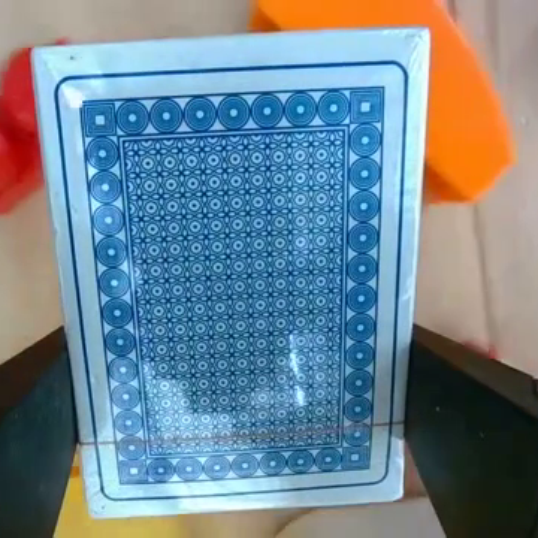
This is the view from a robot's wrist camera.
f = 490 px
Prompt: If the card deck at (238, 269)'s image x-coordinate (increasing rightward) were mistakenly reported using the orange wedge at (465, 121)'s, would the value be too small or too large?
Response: Too large

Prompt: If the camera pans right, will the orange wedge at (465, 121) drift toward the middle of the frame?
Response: Yes

